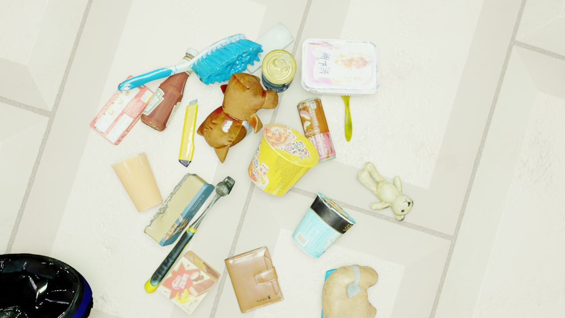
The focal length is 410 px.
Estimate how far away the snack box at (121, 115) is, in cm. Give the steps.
Edges: (143, 85), (102, 136)
Physical size ≈ 15.2 cm
Size in pixels = √((143 − 102)² + (136 − 85)²) = 65 px
Depth = focal length × physical size ÷ size in pixels = 410 × 15.2 ÷ 65 = 95.9 cm
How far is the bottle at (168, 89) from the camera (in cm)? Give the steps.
Edges: (194, 49), (150, 126)
Physical size ≈ 20.6 cm
Size in pixels = √((194 − 150)² + (126 − 49)²) = 89 px
Depth = focal length × physical size ÷ size in pixels = 410 × 20.6 ÷ 89 = 94.9 cm
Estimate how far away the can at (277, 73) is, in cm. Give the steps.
Edges: (279, 49), (279, 93)
Physical size ≈ 9.9 cm
Size in pixels = 93 − 49 = 44 px
Depth = focal length × physical size ÷ size in pixels = 410 × 9.9 ÷ 44 = 92.2 cm
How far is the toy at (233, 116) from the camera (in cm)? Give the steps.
Edges: (216, 154), (277, 93)
Physical size ≈ 19.3 cm
Size in pixels = √((277 − 216)² + (154 − 93)²) = 86 px
Depth = focal length × physical size ÷ size in pixels = 410 × 19.3 ÷ 86 = 92.0 cm
